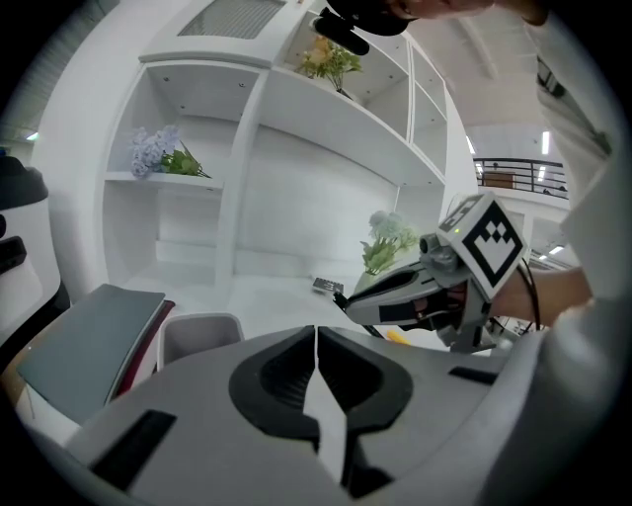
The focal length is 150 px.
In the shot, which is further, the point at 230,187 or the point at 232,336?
the point at 230,187

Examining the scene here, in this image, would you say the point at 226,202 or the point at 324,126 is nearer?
the point at 226,202

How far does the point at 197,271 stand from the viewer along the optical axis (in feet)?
1.20

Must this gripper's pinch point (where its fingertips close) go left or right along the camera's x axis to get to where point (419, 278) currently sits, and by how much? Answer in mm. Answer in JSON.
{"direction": "right", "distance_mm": 98}

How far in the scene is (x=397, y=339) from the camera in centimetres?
28.7

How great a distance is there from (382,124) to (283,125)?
0.941 feet

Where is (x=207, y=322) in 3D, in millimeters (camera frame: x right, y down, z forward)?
(-127, 83, 144)

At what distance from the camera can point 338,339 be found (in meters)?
0.09

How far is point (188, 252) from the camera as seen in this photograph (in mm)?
384

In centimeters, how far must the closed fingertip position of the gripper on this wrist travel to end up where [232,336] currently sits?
13.1

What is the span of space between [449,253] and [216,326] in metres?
0.26

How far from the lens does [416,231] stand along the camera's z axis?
30.0 cm

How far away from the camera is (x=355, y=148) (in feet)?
1.45

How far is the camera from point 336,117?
0.30 m

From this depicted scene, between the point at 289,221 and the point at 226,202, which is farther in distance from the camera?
the point at 289,221

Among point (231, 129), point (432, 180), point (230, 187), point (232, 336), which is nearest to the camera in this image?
point (232, 336)

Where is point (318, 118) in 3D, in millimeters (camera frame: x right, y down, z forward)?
(8, -357, 316)

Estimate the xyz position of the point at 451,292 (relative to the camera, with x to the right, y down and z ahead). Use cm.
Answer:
(12.6, 3.7, 10.7)

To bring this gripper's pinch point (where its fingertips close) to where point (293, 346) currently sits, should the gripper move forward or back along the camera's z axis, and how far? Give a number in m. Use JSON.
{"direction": "back", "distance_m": 0.035}

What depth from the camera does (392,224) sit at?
0.27 meters

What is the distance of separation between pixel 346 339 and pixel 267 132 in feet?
1.87

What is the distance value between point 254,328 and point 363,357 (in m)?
0.26

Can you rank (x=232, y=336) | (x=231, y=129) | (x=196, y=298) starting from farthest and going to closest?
(x=231, y=129) > (x=196, y=298) > (x=232, y=336)

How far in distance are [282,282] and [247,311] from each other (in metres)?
0.19

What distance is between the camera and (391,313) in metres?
0.13

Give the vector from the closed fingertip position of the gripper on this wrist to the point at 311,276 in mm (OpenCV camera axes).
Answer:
(-23, 40, 471)

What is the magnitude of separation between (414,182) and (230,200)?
70.5 centimetres
